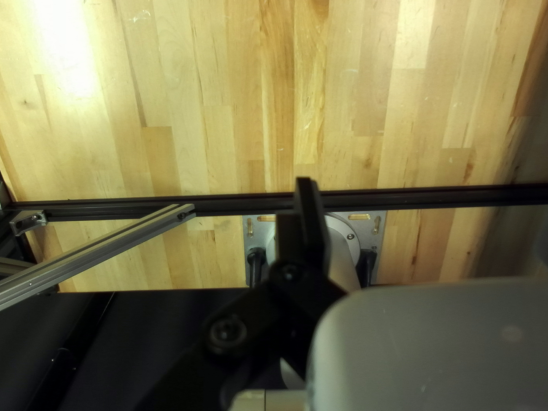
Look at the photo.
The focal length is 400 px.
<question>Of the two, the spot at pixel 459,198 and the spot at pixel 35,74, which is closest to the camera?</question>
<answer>the spot at pixel 35,74</answer>
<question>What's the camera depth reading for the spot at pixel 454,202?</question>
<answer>around 50.8cm</answer>
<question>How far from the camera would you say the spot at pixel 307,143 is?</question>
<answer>around 48.0cm</answer>
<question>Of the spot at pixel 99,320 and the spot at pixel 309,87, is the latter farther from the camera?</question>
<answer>no</answer>
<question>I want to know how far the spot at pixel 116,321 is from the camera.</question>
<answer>around 82.3cm</answer>
